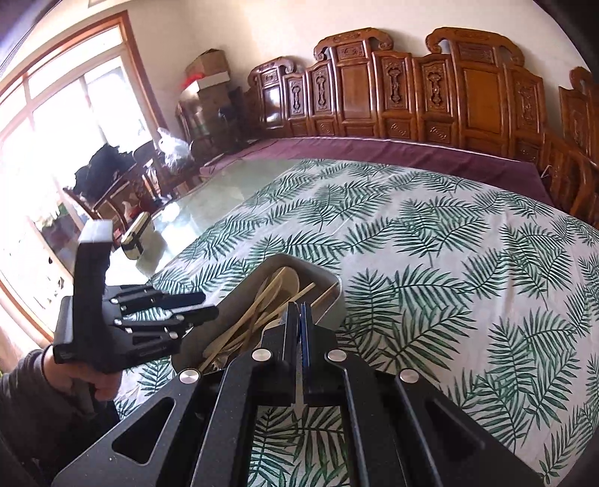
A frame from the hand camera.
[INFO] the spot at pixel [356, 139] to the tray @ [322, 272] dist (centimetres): 108.9
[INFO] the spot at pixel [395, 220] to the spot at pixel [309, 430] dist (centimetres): 35.0
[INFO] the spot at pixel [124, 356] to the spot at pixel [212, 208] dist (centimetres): 56.5
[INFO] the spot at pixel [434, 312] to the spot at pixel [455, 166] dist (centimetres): 74.4
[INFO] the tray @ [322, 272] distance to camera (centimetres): 27.2
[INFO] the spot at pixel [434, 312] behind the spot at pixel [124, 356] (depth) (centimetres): 11.2
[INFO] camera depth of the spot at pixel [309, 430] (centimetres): 18.2
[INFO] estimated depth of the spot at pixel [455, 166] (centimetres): 68.5
